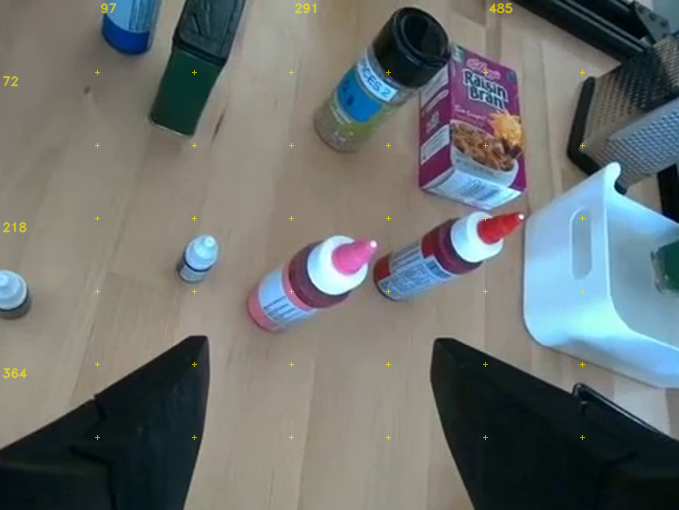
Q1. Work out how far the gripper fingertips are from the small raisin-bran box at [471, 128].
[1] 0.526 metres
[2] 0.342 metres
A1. [2]

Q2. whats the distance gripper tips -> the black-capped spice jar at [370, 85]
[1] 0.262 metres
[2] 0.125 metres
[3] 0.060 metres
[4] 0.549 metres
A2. [1]

